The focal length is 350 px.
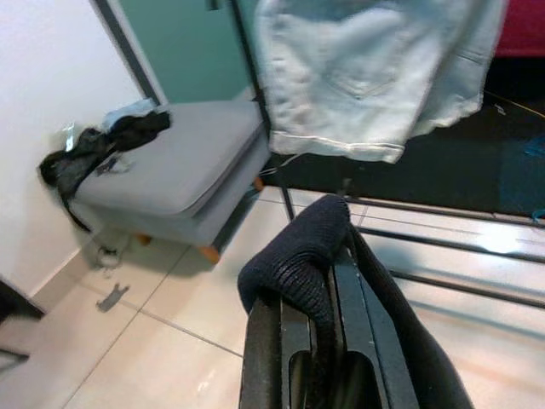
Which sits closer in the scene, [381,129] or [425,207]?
[381,129]

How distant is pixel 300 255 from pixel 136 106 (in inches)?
54.36

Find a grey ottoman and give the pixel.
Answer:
(183,165)

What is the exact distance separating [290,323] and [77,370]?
3.912 feet

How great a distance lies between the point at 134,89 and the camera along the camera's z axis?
1.402 m

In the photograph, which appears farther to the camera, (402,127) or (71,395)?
(71,395)

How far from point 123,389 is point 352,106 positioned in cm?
92.5

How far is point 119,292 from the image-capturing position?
1176 millimetres

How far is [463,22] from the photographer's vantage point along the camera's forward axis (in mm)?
415

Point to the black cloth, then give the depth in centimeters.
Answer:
[303,248], 7.9 centimeters

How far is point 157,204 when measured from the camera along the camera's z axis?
0.898 meters

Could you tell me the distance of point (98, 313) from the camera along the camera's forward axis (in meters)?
1.135

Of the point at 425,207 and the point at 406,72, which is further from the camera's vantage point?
the point at 425,207

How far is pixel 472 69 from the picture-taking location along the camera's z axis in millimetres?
477

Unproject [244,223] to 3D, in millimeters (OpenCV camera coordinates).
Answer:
(-100, 91, 1210)

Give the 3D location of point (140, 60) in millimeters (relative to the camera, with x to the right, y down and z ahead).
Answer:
(-545, -560, 1409)

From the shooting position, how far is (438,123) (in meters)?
0.520

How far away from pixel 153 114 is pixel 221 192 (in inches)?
18.58

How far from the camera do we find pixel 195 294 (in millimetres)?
1031

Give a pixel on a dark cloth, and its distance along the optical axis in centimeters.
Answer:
(99,150), 112.8 centimeters
